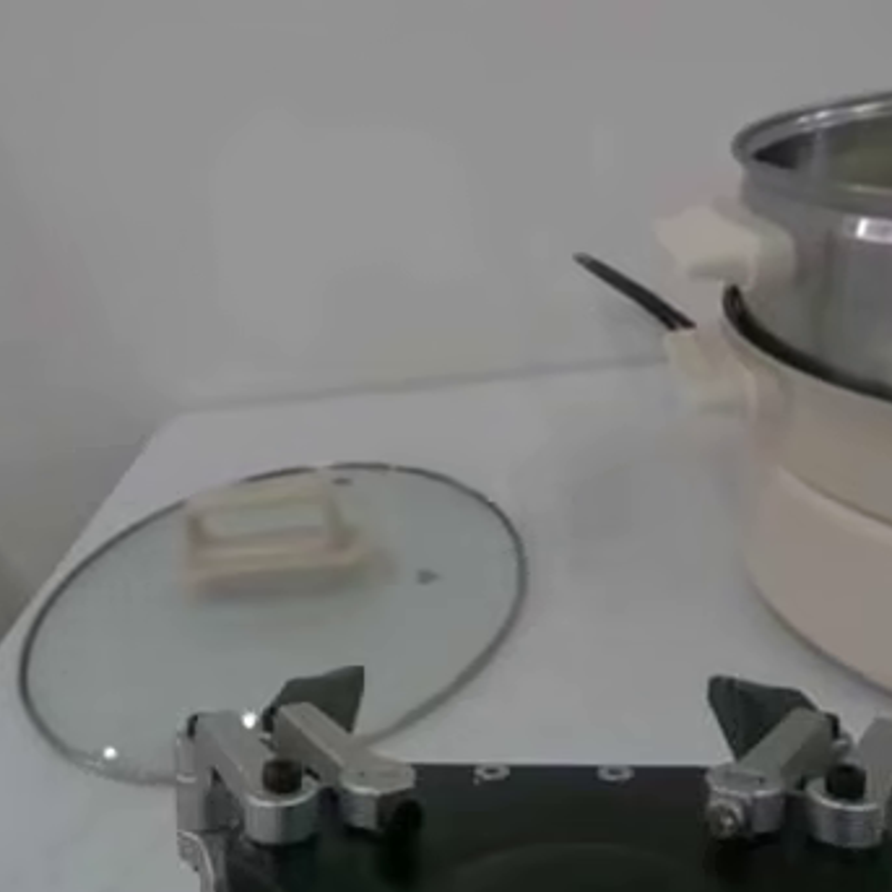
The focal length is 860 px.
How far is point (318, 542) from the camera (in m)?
0.471
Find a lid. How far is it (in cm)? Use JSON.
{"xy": [313, 570], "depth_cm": 49.5}
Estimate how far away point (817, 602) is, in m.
0.384
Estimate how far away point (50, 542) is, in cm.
78.8
